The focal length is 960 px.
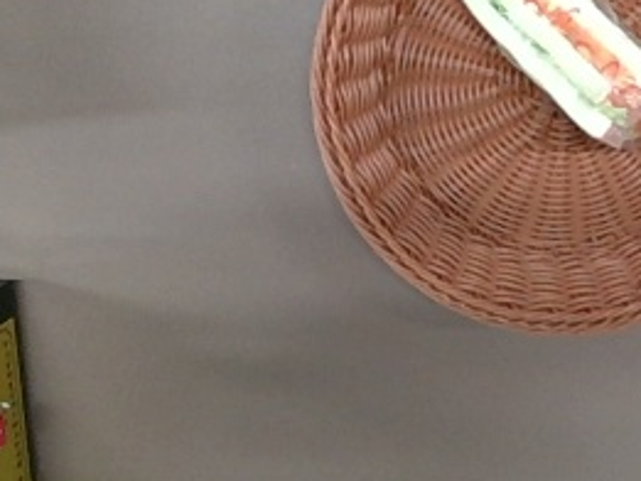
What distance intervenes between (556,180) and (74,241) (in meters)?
0.322

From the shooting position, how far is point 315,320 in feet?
2.130

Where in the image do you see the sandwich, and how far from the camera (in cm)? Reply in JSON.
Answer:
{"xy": [563, 40], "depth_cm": 47.5}

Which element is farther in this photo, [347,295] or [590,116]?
[347,295]

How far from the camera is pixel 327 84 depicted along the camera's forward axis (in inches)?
21.70

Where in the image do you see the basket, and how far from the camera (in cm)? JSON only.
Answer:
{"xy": [384, 187], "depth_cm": 58.3}

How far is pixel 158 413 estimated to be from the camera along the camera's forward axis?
2.256ft

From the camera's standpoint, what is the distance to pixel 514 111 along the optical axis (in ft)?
1.894

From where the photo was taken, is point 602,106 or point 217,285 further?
point 217,285

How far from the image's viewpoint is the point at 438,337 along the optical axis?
2.088 ft

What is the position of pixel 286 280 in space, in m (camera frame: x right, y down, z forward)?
(-0.021, 0.026, 0.646)

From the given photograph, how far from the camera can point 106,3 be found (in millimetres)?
620

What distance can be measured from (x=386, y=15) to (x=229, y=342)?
0.810 feet

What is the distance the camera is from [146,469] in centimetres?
70.0

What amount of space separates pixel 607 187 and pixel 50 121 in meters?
0.362

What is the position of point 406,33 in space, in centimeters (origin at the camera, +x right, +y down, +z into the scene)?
(5.3, -12.7, 57.6)

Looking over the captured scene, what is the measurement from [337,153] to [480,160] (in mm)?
93

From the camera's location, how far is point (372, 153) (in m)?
0.581

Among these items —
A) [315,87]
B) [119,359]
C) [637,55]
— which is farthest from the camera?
[119,359]
